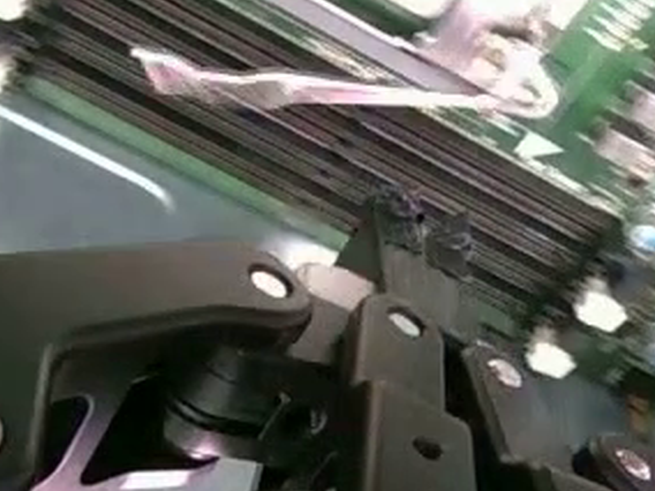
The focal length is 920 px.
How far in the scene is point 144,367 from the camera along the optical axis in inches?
3.90

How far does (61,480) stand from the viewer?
94mm

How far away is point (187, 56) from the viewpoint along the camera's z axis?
20.5 cm

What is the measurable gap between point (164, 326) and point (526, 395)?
0.053 m

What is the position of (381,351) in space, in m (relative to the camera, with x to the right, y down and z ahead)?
(0.007, 0.013, 0.110)

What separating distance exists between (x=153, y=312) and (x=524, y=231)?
13.9 centimetres

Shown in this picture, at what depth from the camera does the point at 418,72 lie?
7.76 inches

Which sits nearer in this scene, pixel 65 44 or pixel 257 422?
pixel 257 422

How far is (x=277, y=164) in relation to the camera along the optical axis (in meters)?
0.219

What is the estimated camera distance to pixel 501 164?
208mm

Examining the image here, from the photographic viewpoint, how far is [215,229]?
0.223m

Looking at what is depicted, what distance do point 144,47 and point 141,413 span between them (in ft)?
0.387

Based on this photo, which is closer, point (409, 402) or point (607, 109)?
point (409, 402)

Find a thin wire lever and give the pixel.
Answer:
(330, 86)

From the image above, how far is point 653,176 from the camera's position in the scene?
8.04 inches

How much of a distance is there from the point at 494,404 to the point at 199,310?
0.133ft

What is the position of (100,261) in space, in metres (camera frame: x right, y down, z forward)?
(-0.025, 0.002, 0.099)
